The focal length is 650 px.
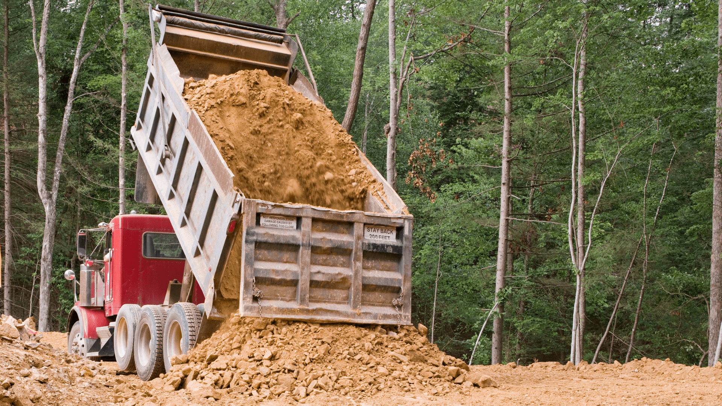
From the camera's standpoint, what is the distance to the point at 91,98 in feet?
73.7

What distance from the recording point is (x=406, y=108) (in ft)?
69.9

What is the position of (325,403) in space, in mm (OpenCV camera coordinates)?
(-276, 1537, 4996)

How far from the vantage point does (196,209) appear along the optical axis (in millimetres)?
6594

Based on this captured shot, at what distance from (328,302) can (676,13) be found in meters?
24.0

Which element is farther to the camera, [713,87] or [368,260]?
[713,87]

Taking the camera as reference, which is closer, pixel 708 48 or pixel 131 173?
pixel 708 48

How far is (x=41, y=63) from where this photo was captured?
19.0 metres

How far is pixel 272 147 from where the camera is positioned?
6.89m

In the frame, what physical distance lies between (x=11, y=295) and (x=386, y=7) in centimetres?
2033

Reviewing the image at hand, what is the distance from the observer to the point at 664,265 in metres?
18.5

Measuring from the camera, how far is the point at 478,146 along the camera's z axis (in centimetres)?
1683

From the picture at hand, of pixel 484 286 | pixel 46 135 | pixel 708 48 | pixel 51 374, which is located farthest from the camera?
pixel 46 135

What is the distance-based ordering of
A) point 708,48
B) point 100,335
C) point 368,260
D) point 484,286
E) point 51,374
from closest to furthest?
point 51,374
point 368,260
point 100,335
point 708,48
point 484,286

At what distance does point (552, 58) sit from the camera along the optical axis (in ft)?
52.2

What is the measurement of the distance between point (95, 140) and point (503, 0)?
1356 cm

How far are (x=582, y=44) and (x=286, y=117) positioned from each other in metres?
8.31

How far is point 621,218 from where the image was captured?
1778 centimetres

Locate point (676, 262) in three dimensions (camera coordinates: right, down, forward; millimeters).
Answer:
(9216, 1731, 19031)

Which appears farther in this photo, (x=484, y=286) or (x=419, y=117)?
(x=419, y=117)

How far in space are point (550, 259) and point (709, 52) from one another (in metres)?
6.61

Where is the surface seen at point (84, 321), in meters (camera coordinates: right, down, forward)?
(-3.68, 1.58, 8.66)

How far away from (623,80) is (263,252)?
1135 centimetres
